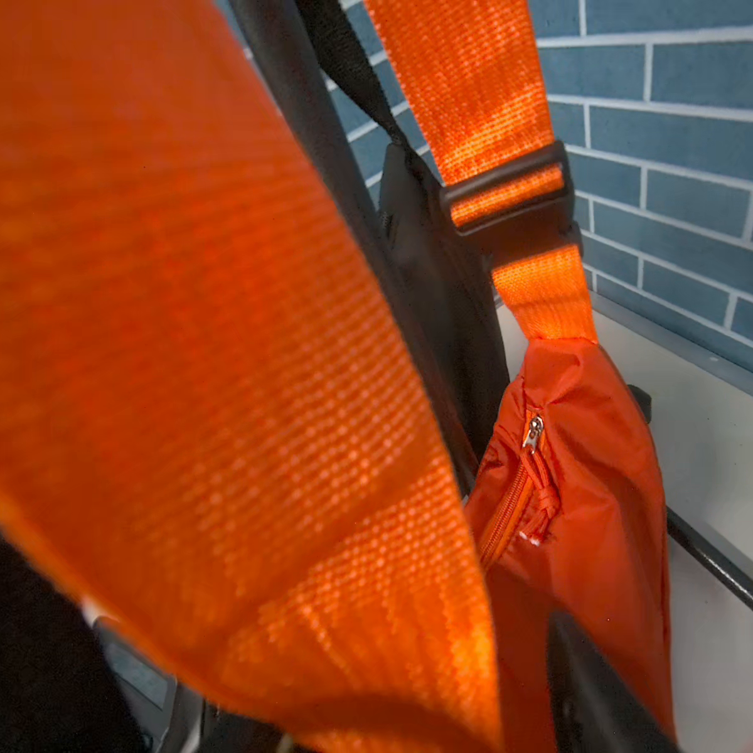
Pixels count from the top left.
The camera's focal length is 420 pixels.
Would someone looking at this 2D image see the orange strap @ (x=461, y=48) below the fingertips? No.
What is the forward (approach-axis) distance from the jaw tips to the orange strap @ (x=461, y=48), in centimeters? About 8.6 centimeters along the axis.
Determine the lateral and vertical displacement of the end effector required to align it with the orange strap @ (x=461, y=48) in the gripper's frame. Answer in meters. It's 0.011 meters right and 0.115 meters up in the gripper's frame.
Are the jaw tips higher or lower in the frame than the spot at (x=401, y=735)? In the frame, the jaw tips appear higher than the spot at (x=401, y=735).
